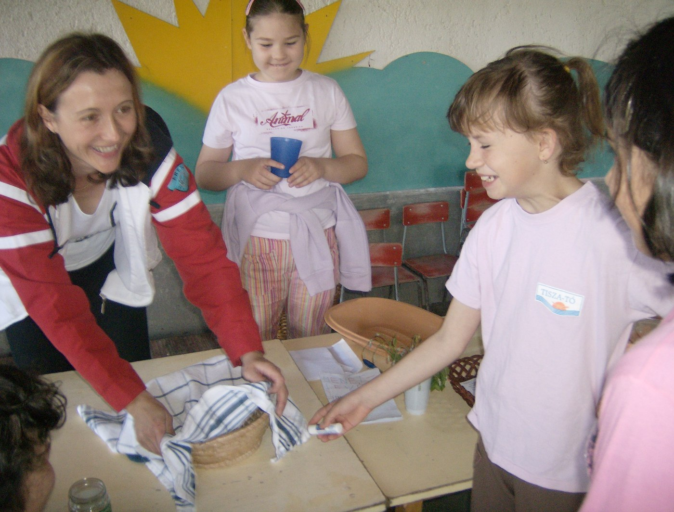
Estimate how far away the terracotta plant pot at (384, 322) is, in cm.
174.3
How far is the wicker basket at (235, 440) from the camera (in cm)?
115.1
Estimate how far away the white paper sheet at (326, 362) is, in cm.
166.7
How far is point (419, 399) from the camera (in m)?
1.40
